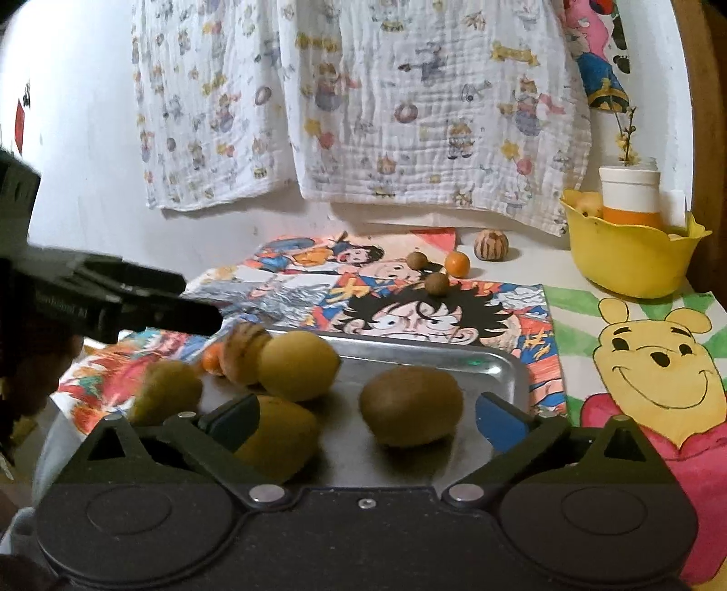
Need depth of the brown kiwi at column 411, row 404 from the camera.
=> 18.7 centimeters
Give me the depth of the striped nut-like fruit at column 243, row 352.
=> 26.2 centimeters
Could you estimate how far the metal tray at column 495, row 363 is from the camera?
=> 25.7 centimeters
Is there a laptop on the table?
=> No, there is no laptop on the table.
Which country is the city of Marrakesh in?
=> Morocco
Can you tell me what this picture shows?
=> A black gripper reaches towards a metal tray of round, fruit-like objects on a table covered with colourful cartoon prints, with a yellow container and a hanging patterned cloth behind.
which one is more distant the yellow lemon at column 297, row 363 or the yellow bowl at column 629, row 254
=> the yellow bowl
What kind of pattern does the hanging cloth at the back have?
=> It is white with small, colourful cartoon animals, stars and balls printed on it.
